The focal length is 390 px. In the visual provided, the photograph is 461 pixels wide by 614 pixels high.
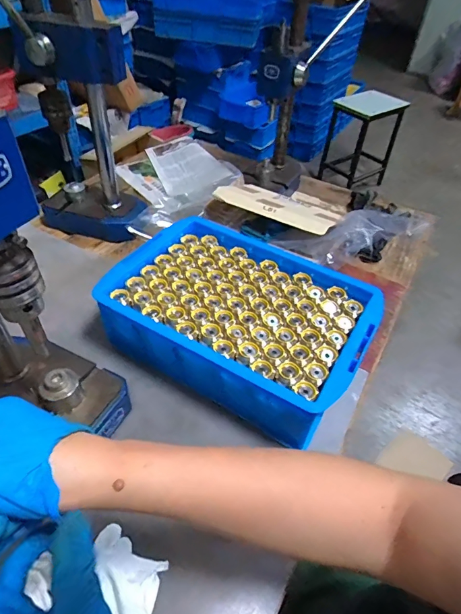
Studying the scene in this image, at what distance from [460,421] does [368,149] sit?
1.513 meters

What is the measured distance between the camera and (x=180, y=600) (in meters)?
0.392

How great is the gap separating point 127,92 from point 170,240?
4.070 ft

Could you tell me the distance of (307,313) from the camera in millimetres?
553

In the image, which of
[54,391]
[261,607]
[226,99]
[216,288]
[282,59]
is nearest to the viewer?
[261,607]

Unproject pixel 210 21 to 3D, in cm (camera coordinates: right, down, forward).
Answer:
(-8.7, -125.4, 171.0)

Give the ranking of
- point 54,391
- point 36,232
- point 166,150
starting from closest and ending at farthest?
point 54,391, point 36,232, point 166,150

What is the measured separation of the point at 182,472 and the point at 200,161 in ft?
3.023

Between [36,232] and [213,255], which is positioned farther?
[36,232]

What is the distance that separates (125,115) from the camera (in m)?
1.632

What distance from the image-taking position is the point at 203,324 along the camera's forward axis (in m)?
0.533

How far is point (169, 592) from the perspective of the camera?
1.291 ft

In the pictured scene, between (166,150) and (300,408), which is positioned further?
(166,150)

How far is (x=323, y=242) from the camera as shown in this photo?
2.374ft

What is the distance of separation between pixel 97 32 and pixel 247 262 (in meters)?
0.416

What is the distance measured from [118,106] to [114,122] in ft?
0.215

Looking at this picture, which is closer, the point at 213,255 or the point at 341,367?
the point at 341,367

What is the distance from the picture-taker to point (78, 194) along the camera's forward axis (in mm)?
833

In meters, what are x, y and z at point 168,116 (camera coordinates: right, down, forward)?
(-0.348, -1.065, 2.192)

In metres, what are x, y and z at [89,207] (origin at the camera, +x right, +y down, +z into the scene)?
(-0.302, -0.213, 0.844)

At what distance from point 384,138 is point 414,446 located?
1.508 m

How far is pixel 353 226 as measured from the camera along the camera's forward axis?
2.294ft

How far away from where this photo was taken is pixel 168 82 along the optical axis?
212.0 cm
